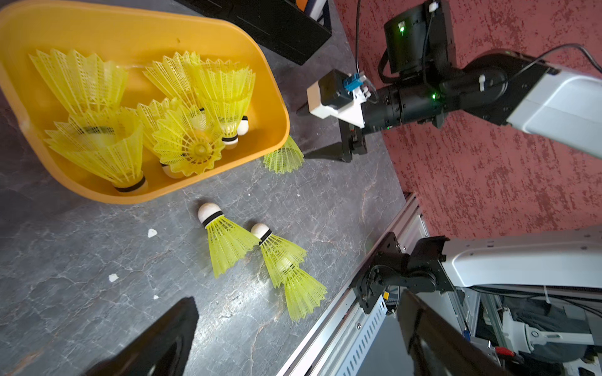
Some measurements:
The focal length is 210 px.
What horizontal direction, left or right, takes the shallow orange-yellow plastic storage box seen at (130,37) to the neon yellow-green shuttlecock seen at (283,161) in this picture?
right
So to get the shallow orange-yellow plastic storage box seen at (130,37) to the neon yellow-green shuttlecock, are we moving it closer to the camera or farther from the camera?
farther
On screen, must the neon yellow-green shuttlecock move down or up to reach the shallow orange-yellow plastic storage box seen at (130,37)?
up
